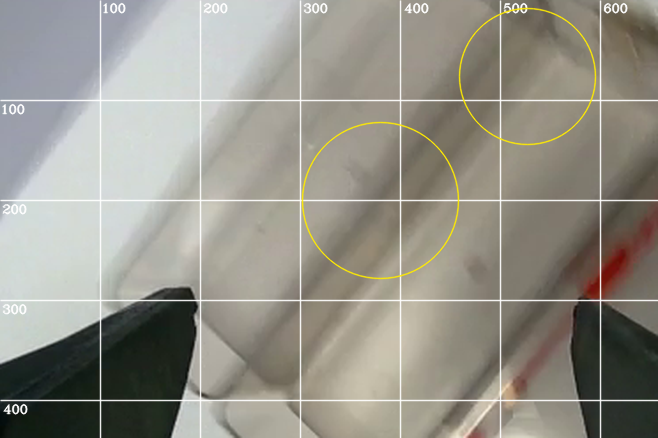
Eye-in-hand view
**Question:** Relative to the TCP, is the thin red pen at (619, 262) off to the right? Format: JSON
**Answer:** {"estimate": true}

